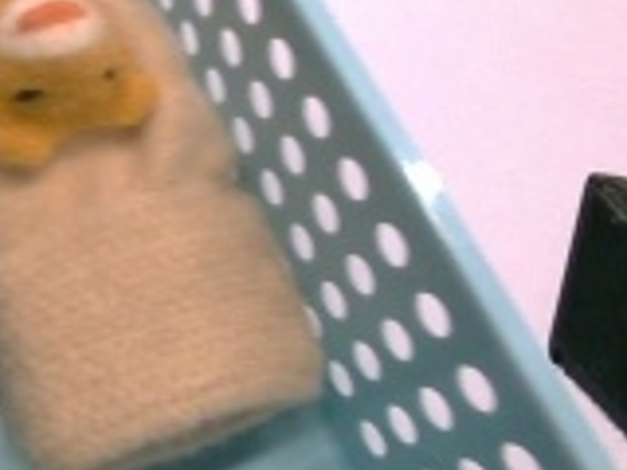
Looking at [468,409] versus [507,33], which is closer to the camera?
[468,409]

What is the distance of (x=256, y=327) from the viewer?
0.606ft

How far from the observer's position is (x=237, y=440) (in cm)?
21.0

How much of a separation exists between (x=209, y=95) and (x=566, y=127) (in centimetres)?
12.5

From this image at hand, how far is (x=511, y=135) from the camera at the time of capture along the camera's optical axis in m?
0.28

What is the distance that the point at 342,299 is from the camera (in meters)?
0.19

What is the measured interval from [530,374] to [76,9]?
0.374 feet

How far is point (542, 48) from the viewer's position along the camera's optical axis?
0.30 meters

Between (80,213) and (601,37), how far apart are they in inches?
7.90

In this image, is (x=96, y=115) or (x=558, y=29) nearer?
(x=96, y=115)

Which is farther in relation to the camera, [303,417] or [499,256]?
[499,256]

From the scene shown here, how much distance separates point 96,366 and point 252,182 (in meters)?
0.07

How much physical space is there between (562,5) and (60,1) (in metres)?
0.19

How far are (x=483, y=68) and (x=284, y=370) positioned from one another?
14.2cm

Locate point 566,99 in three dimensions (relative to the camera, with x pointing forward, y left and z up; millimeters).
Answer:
(291, -77, 43)

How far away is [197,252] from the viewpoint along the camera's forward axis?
183 mm

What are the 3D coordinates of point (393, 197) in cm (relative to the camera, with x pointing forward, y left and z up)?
(16.4, -1.4, 0.7)

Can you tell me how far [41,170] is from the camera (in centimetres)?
18.0

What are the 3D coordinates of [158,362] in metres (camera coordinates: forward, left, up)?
(0.170, 0.031, -0.026)

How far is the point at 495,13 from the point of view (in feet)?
0.98

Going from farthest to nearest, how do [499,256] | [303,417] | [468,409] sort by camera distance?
[499,256] → [303,417] → [468,409]

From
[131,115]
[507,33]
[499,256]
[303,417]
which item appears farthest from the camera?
[507,33]

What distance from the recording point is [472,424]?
0.17 meters
